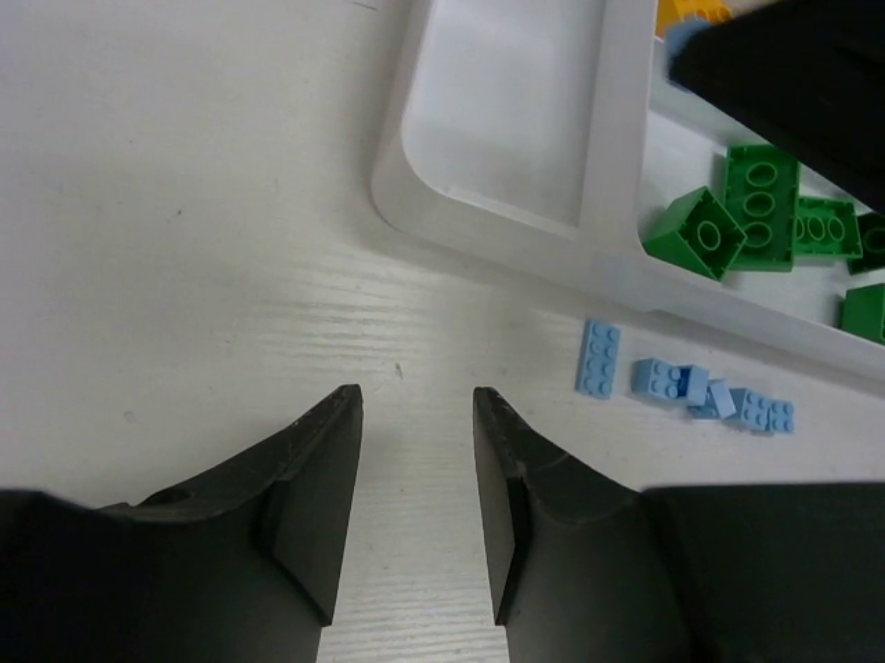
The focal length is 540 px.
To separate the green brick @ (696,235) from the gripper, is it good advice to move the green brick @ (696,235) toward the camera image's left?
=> No
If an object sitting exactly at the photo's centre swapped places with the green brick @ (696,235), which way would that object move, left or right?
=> Right
